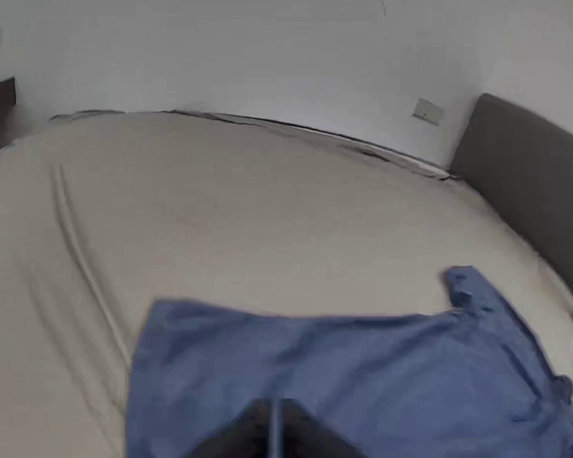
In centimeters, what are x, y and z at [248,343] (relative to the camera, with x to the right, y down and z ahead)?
(-4.1, 12.2, 27.7)

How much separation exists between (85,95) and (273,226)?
117.5 centimetres

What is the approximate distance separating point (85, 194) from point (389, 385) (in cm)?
60.3

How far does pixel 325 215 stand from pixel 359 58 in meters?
0.923

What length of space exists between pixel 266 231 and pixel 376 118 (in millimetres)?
1055

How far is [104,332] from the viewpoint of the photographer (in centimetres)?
24.3

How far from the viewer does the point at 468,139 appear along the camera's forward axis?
1246 millimetres

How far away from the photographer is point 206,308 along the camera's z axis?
0.304 meters

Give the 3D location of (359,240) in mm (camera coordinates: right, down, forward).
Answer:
(136, 20, 510)

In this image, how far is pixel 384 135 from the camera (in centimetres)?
129.5

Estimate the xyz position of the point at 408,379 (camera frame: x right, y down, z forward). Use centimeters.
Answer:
(14.9, 17.3, 27.7)

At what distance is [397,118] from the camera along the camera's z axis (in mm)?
1247

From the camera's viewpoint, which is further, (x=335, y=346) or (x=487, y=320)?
(x=487, y=320)

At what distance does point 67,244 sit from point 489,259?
913 mm

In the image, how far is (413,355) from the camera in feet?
1.016

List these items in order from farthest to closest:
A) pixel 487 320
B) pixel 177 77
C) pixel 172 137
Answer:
pixel 177 77 → pixel 172 137 → pixel 487 320

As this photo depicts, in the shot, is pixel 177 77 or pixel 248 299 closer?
pixel 248 299

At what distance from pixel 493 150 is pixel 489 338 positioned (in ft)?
3.681

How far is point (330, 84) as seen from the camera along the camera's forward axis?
3.718 ft

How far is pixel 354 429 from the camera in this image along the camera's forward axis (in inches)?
8.42

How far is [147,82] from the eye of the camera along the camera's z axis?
1006 mm

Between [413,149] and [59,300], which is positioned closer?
[59,300]

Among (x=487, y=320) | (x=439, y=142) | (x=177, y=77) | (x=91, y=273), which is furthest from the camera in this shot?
(x=439, y=142)
